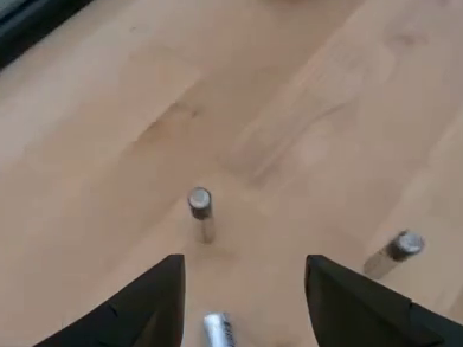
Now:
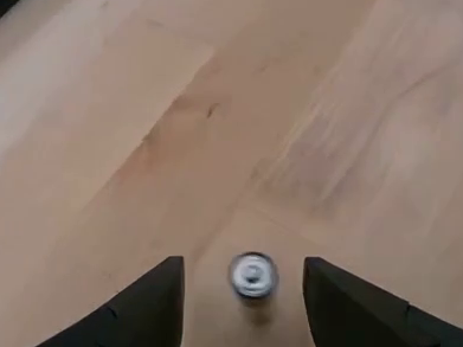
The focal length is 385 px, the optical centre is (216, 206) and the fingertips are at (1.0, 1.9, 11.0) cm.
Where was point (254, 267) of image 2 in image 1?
[201, 194]
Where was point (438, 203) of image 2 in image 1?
[324, 186]
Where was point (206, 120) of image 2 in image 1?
[191, 119]
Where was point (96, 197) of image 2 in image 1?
[114, 159]
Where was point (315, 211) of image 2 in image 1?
[251, 183]
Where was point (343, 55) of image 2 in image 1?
[286, 87]
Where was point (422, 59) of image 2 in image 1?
[334, 97]
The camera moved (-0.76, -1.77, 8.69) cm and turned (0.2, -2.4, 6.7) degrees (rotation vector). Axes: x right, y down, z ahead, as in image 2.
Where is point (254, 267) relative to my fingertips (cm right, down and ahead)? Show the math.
Match in image 1: (201, 194)
Lens distortion: small
Without the rotation = (201, 194) rotated by (-0.2, 2.4, -6.7) degrees = (216, 196)
Shift in y = 196 - 267 = -71 px
Pixels from centre = 196 - 206 = -10 px
Depth = (focal length * move down - pixels from centre * move ahead) / shift = (385 * (-1.77) - (-10) * 8.69) / (-71) = (-681.45 - (-86.9)) / (-71) = -594.55 / (-71) = 8.4 cm
Right of the camera = (x - centre x) * depth / focal length = (254 - 216) * 8.4 / 385 = 0.8 cm
Down from the camera = (y - centre y) * depth / focal length = (267 - 206) * 8.4 / 385 = 1.3 cm
Offset = (right, down, depth) - fingertips = (0.8, 1.3, 8.4) - (1.0, 1.9, 11.0) = (-0.2, -0.6, -2.6) cm
If I closed now, would that point be between the fingertips? maybe
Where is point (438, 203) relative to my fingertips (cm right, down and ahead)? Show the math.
Match in image 1: (324, 186)
Lens distortion: small
Without the rotation = (324, 186) rotated by (-0.2, 2.4, -6.7) degrees = (338, 174)
Shift in x = 338 - 438 = -100 px
Pixels from centre = 338 - 216 = 122 px
Depth = (focal length * move right - pixels from centre * move ahead) / shift = (385 * (-0.76) - 122 * 8.69) / (-100) = (-292.6 - 1060.18) / (-100) = -1352.78 / (-100) = 13.5 cm
Right of the camera = (x - centre x) * depth / focal length = (438 - 216) * 13.5 / 385 = 7.8 cm
Down from the camera = (y - centre y) * depth / focal length = (203 - 206) * 13.5 / 385 = -0.1 cm
Offset = (right, down, depth) - fingertips = (7.8, -0.1, 13.5) - (1.0, 1.9, 11.0) = (6.8, -2.0, 2.5) cm
If I closed now, would that point be between the fingertips? no
